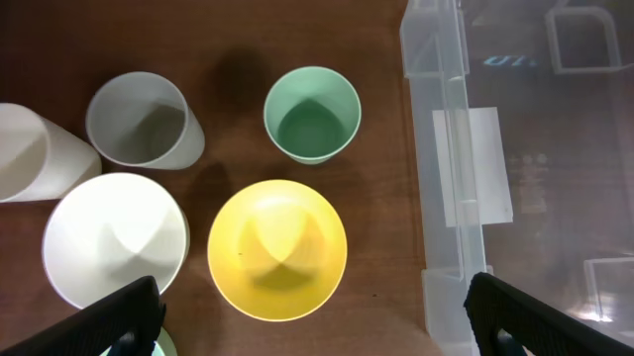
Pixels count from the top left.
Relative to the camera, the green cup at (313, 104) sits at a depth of 0.323 m.
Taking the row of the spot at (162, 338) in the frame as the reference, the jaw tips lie above it.
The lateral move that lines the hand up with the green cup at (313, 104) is 0.004 m to the left.
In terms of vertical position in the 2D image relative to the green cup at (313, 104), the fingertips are further down.
